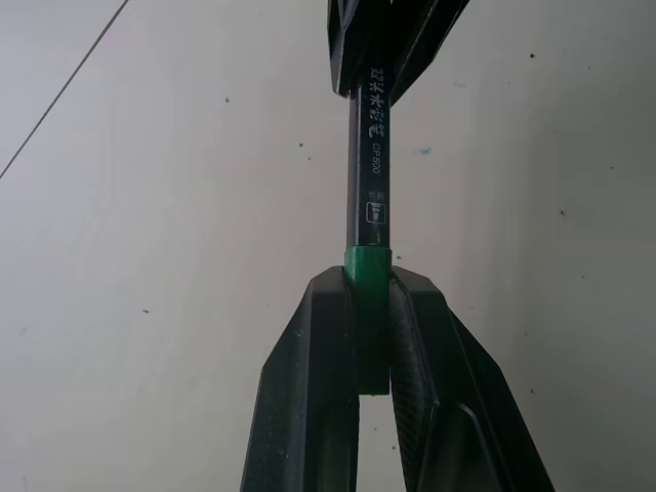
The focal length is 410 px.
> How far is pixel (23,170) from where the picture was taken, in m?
0.197 m
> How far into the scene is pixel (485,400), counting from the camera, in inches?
2.4 in
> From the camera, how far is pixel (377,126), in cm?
9.9 cm
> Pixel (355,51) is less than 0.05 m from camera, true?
no
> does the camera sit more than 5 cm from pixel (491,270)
yes
